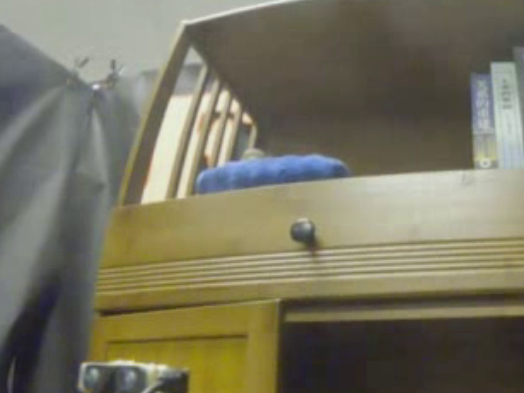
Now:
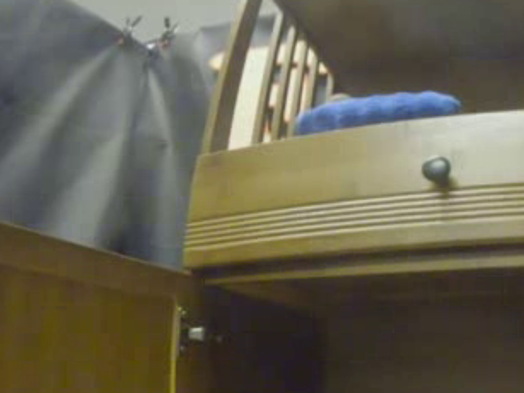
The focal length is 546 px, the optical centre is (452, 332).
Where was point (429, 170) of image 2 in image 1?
[297, 231]
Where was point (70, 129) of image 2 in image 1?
[15, 166]
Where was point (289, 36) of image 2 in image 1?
[213, 87]
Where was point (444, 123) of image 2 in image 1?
[321, 186]
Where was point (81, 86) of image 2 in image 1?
[28, 125]
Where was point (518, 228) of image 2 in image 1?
[372, 285]
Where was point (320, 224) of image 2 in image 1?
[205, 278]
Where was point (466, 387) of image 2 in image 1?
out of view
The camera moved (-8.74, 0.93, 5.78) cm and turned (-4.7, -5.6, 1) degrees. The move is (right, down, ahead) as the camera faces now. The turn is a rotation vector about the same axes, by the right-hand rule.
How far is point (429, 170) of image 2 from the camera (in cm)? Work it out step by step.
Same point in image 1: (297, 231)
Lens distortion: too large to triangulate
Depth by eye ≈ 48.6 cm
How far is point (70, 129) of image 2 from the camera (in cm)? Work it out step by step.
Same point in image 1: (15, 166)
Lens distortion: too large to triangulate
Depth by eye ≈ 80.1 cm
